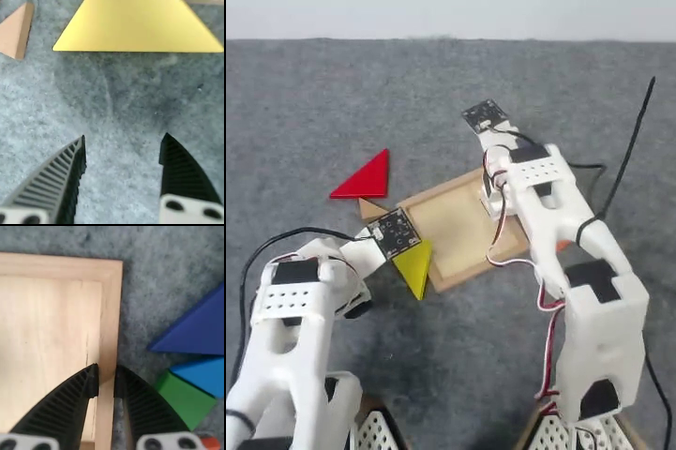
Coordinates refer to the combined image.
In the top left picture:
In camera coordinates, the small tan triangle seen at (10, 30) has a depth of 5.5 inches.
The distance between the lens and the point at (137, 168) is 6.0 inches.
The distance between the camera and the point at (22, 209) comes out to 2.9 inches.
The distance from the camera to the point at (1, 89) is 6.4 inches.
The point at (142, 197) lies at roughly 6.1 inches from the camera.
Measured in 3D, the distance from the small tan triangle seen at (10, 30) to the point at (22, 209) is 4.6 inches.
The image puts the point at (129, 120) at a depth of 5.6 inches.
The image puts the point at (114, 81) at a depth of 5.4 inches.
